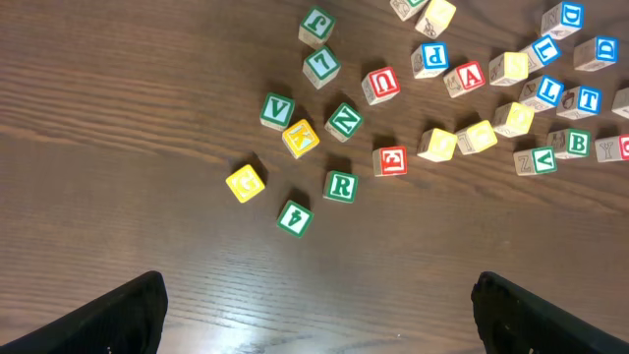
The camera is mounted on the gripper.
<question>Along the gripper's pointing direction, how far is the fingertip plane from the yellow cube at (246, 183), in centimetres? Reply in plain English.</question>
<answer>Looking down the gripper's axis, the fingertips are behind the yellow cube at (246, 183) by 22.4 cm.</answer>
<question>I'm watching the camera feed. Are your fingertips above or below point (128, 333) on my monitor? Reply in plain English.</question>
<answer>The fingertips appear above point (128, 333) in the image.</answer>
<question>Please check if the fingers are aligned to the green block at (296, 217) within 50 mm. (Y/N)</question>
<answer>N.</answer>
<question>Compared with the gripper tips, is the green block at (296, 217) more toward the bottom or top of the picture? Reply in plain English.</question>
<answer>The green block at (296, 217) is nearer the top of the picture than the gripper tips.</answer>
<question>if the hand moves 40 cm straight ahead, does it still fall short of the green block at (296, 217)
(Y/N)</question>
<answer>N.</answer>
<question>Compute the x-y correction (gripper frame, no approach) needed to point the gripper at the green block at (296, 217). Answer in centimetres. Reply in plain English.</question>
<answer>Aligning the claw with the green block at (296, 217) in the gripper's own frame takes 2.1 cm left and 11.4 cm down.</answer>
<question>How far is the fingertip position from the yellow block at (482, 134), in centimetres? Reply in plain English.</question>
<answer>The separation between the fingertips and the yellow block at (482, 134) measures 34.1 cm.</answer>
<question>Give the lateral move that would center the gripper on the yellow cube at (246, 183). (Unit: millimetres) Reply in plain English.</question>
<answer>The left/right displacement of the yellow cube at (246, 183) relative to the tool tip is 73 mm left.</answer>
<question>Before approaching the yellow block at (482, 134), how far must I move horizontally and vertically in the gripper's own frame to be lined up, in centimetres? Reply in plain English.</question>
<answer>Aligning the claw with the yellow block at (482, 134) in the gripper frame takes 19.0 cm right and 4.4 cm down.</answer>
